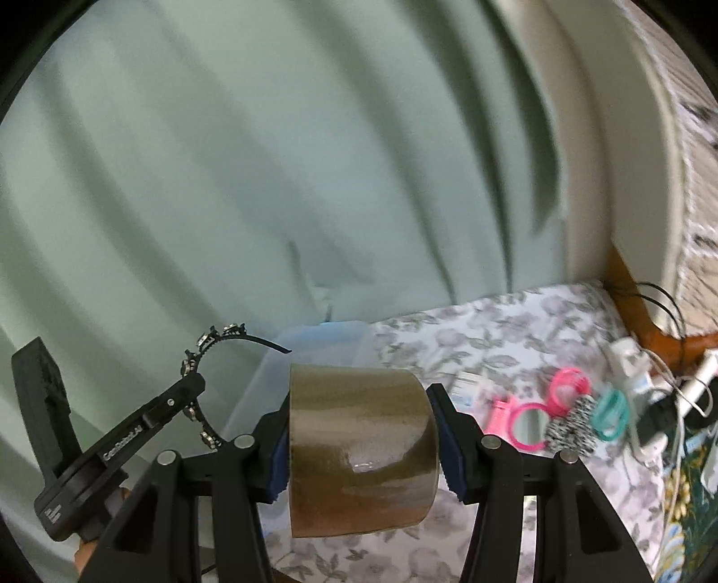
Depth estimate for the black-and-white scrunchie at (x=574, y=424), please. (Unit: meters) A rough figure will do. 0.24 m.
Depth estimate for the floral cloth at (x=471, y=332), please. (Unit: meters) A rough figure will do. 0.48 m.
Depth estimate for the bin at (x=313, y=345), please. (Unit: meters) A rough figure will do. 0.47 m.
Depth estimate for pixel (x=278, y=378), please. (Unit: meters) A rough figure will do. 0.47 m.
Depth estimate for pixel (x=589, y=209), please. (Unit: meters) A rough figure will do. 0.30 m.
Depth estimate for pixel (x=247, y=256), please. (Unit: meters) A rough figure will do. 0.47 m.
